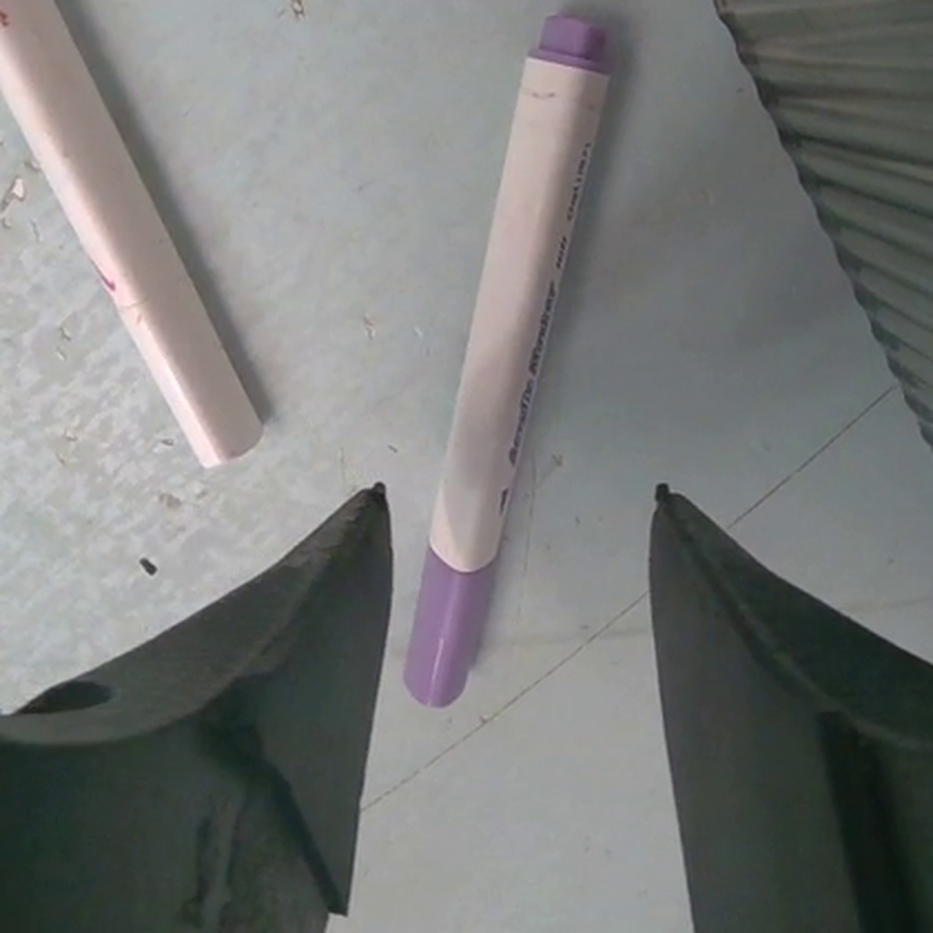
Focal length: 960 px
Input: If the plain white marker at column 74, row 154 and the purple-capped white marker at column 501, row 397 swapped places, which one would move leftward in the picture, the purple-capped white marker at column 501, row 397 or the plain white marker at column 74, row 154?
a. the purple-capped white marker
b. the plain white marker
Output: a
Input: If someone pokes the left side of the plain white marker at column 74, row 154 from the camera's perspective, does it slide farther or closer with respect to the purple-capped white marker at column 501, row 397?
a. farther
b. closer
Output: b
